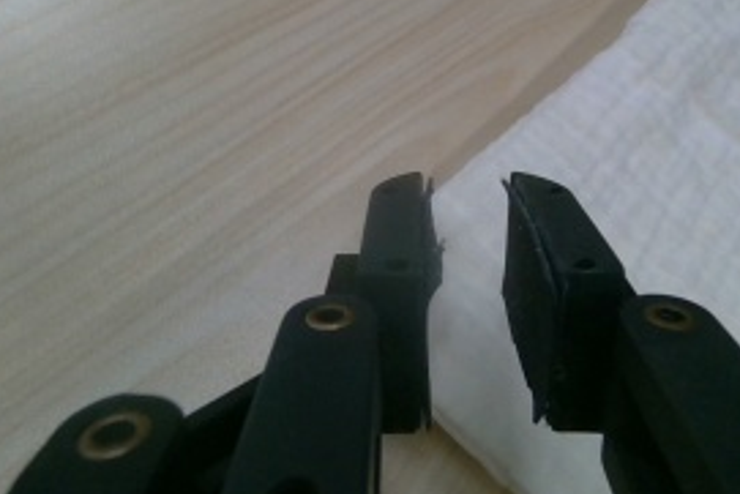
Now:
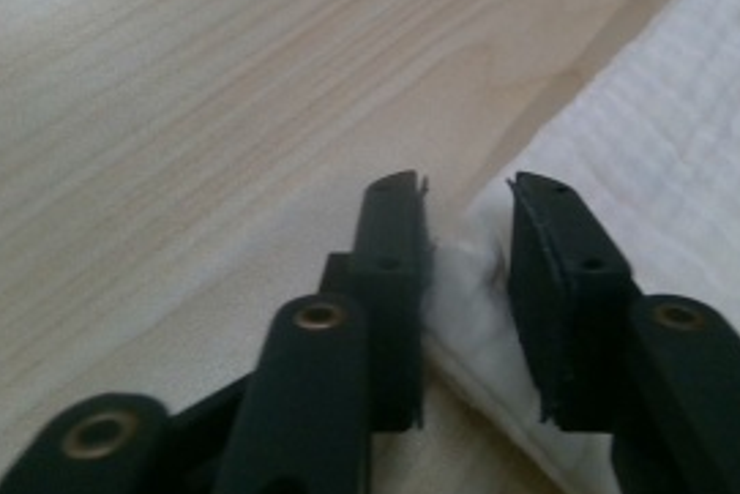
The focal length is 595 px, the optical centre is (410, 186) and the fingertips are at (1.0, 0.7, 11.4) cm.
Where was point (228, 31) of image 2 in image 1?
[205, 119]
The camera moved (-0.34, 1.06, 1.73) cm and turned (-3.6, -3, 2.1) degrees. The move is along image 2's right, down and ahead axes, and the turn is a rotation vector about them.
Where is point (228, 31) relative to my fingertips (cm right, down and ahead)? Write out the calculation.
Match in image 1: (205, 119)
Lens distortion: small
With the camera's turn undone = (205, 119) rotated by (3.6, 3, -2.1) degrees = (235, 89)
Shift in y = 89 - 31 = 58 px
Pixels from centre = 89 - 186 = -97 px
Depth = (focal length × move down - pixels from centre × move ahead) / shift = (595 × 1.06 - (-97) × 1.73) / 58 = (630.7 - (-167.81)) / 58 = 798.51 / 58 = 13.8 cm
Right of the camera = (x - centre x) × depth / focal length = (228 - 410) × 13.8 / 595 = -4.2 cm
Down from the camera = (y - centre y) × depth / focal length = (31 - 186) × 13.8 / 595 = -3.6 cm
Offset = (right, down, depth) - fingertips = (-4.2, -3.6, 13.8) - (1.0, 0.7, 11.4) = (-5.2, -4.3, 2.4) cm
Between the fingers? no
